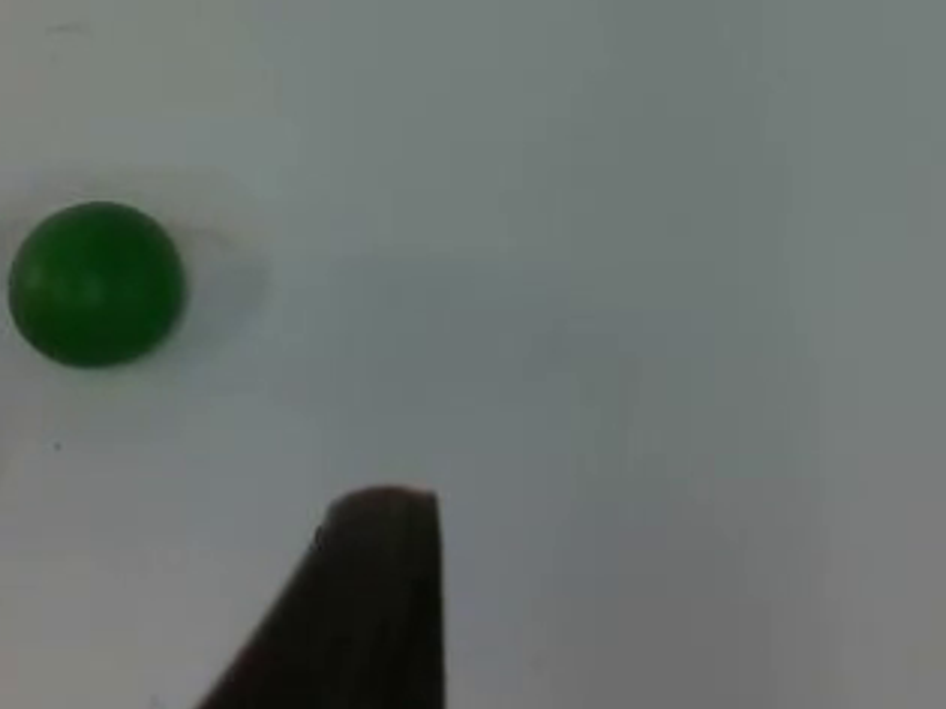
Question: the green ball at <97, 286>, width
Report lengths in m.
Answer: About 0.043 m

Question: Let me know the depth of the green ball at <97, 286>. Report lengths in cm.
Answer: About 46.3 cm

